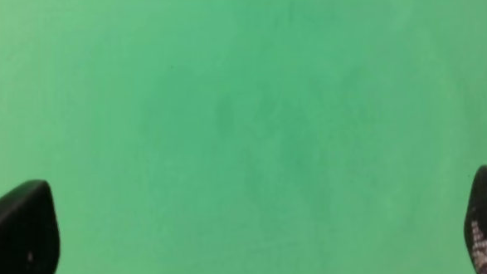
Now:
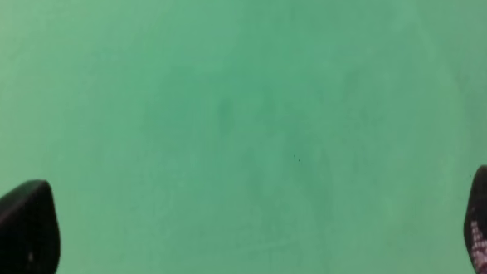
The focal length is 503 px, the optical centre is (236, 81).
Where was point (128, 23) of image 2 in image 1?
[127, 22]
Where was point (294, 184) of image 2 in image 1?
[294, 184]
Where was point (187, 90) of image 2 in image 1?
[186, 89]
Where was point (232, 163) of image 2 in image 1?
[232, 163]
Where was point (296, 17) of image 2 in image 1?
[296, 17]
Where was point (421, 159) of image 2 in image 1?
[421, 158]
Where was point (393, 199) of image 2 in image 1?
[393, 199]
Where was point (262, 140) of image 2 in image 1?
[262, 140]
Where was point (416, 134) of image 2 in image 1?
[416, 133]
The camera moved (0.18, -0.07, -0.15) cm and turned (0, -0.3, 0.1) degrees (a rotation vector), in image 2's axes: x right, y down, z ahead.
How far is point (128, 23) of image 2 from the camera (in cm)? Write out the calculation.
Same point in image 1: (127, 22)
Lens distortion: small
With the camera's turn undone = (127, 22) rotated by (0, 0.3, -0.1) degrees = (130, 22)
Shift in x = 130 - 128 = 2 px, too small to triangulate
Depth by eye: about 40.7 cm
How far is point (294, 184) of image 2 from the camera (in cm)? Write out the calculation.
Same point in image 1: (294, 184)
Lens distortion: small
With the camera's turn undone = (294, 184) rotated by (0, 0.3, -0.1) degrees = (297, 184)
Shift in x = 297 - 294 = 3 px, too small to triangulate
Depth by eye: about 35.7 cm
